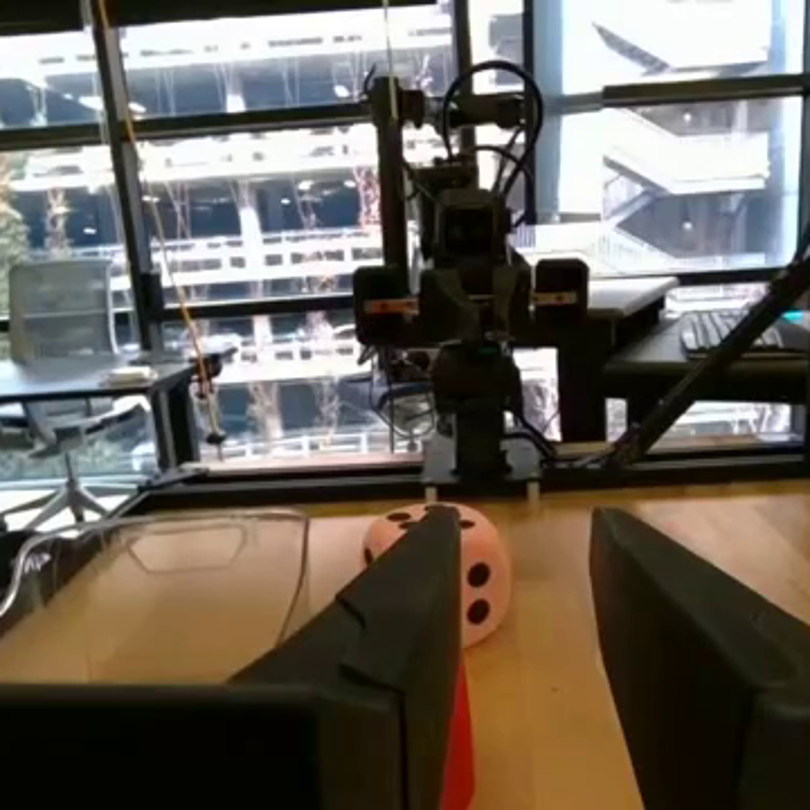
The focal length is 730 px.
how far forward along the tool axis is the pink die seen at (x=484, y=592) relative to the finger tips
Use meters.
0.293m
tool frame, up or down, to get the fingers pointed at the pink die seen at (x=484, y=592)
down
